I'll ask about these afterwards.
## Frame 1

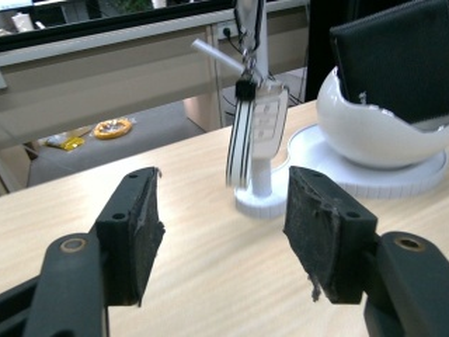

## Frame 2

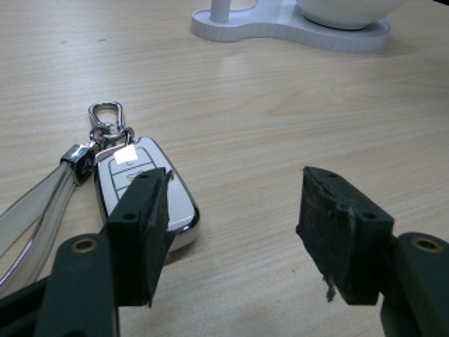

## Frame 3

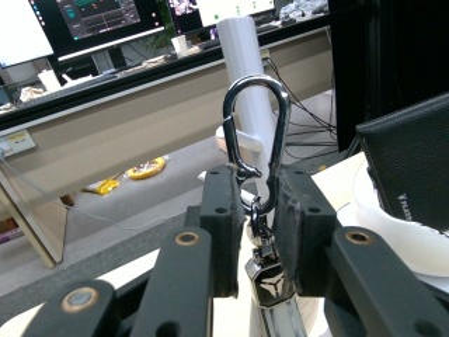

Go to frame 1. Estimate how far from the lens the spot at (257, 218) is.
0.308m
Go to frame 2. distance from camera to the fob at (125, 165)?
0.151m
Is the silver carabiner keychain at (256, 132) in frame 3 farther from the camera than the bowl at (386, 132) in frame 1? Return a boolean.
false
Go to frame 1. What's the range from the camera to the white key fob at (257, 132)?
0.277m
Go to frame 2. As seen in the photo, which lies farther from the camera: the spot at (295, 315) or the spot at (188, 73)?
the spot at (188, 73)
